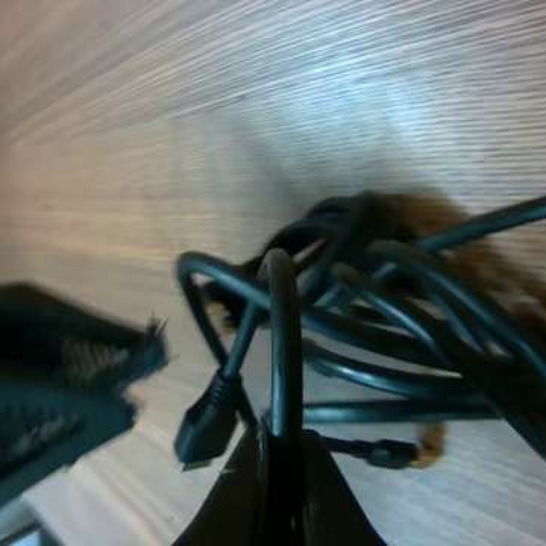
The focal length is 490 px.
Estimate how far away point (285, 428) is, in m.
0.085
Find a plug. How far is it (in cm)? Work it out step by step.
Position in the image: (207, 429)
Endpoints: (187, 412), (233, 433)
Size in pixels = √((233 - 187)² + (433 - 412)²) = 51 px
True size ≈ 1.9 cm
Distance = focal length · true size / size in pixels = 490 · 1.9 / 51 = 18.3 cm
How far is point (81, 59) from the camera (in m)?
0.378
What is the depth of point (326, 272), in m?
0.177
